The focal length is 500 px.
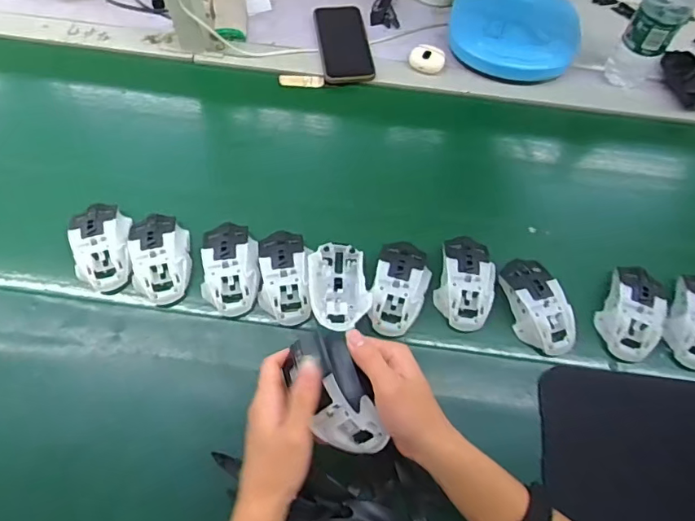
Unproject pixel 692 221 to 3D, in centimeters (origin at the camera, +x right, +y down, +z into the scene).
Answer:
(68.4, -7.8, 99.3)

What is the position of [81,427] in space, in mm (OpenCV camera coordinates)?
(-274, 172, 523)

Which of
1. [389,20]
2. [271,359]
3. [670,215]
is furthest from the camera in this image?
[670,215]

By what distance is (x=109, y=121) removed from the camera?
730 millimetres

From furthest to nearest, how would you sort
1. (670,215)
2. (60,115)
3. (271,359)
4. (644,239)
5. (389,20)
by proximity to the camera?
(644,239) → (670,215) → (389,20) → (60,115) → (271,359)

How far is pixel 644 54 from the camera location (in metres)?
0.708

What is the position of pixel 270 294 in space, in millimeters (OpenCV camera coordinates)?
(-87, 38, 568)

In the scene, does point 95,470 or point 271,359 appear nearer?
point 271,359

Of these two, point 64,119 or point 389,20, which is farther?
point 389,20

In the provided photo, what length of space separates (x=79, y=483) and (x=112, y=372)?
0.110 meters

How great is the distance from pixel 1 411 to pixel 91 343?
0.106 m

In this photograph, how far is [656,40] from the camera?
0.673m

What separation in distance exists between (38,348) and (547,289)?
566mm

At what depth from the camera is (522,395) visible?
1.789 feet

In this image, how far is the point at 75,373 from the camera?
1.783ft

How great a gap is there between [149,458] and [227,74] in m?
0.753

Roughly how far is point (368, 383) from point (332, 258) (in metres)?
0.209

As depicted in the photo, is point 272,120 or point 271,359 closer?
point 271,359

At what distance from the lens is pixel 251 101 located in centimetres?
103.7

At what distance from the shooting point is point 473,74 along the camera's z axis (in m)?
0.780

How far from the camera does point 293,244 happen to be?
1.954 ft

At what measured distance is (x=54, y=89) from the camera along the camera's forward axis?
0.707 m

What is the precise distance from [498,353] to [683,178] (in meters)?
0.619
